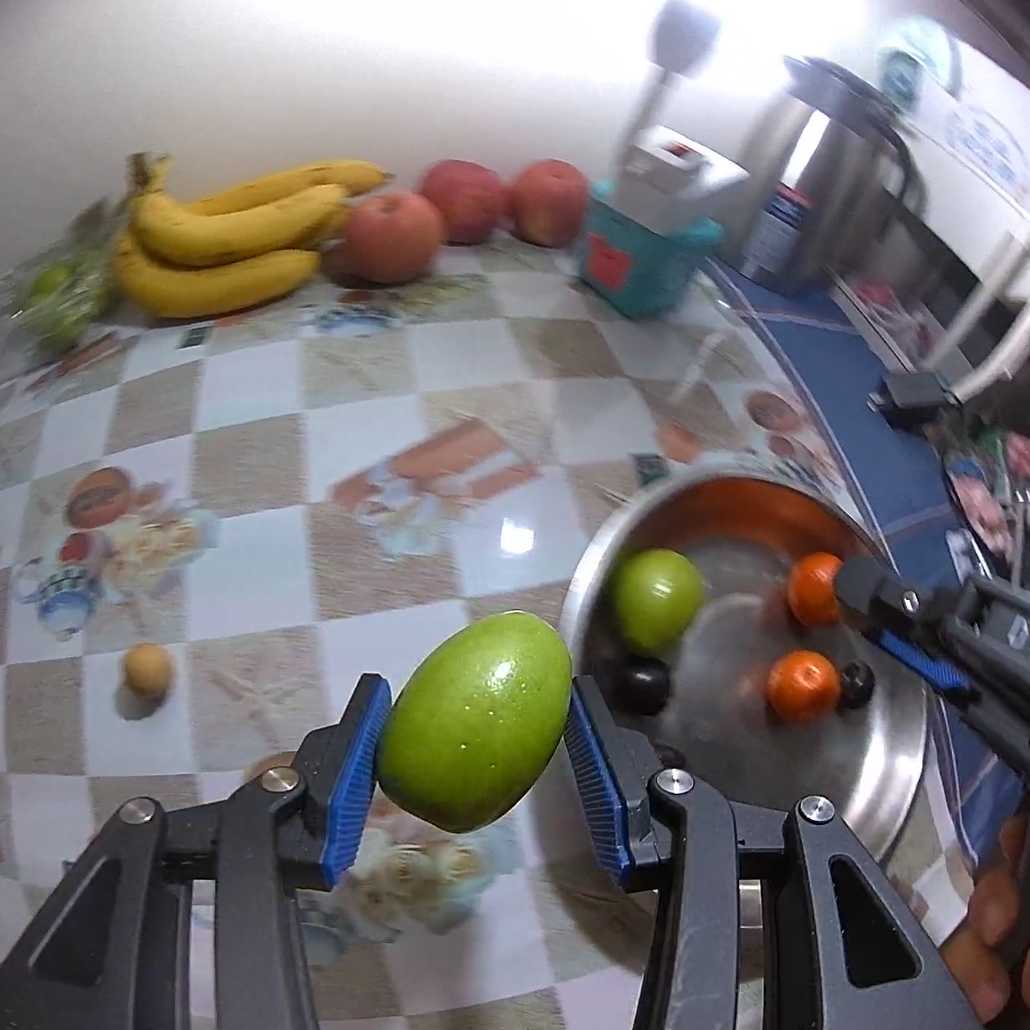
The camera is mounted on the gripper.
[request] To separate the green fruit located at (x=655, y=597) from the green mango located at (x=475, y=720) by inserting the gripper between them, on which side of the green fruit located at (x=655, y=597) does it enter in the image, left or right?
[reply] left
[request] From the camera's view, which side of the green fruit located at (x=655, y=597) faces away from the green mango located at (x=475, y=720), left or right, so a sideways reach there won't hit the green mango located at (x=475, y=720)?
[reply] right
[request] Using a depth slice that isolates whichever of the green mango located at (x=475, y=720) and the green fruit located at (x=655, y=597) is nearer, would the slice contain the green fruit located at (x=655, y=597)?
[reply] no
